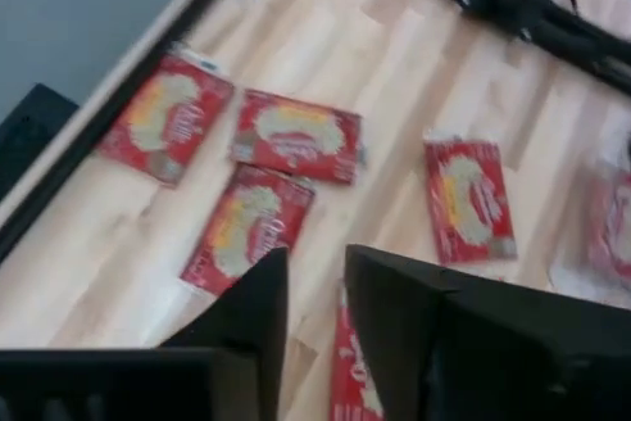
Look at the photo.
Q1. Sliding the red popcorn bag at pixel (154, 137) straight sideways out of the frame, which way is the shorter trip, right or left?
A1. Left

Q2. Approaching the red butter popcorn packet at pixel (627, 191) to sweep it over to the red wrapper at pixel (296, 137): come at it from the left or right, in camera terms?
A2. Right

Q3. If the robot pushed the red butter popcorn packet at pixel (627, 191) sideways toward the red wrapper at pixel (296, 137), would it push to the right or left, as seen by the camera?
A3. Left

